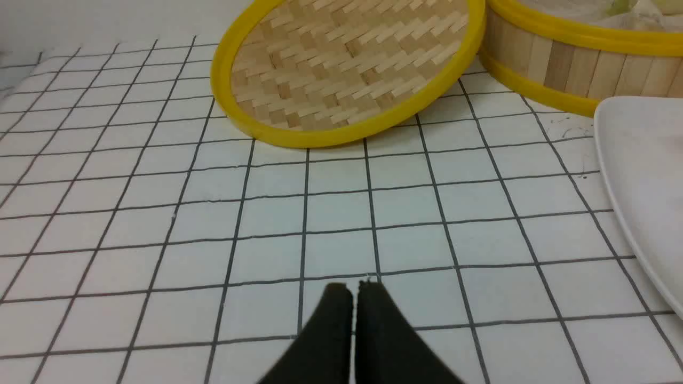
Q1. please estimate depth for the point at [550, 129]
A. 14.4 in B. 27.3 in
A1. A

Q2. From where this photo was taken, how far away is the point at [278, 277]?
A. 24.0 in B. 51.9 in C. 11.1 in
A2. C

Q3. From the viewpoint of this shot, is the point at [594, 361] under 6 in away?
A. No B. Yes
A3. A

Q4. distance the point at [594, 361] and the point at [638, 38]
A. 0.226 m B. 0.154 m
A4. A

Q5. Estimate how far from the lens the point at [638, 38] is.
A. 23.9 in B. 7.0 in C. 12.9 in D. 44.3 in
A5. C

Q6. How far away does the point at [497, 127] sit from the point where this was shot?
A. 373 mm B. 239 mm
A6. A

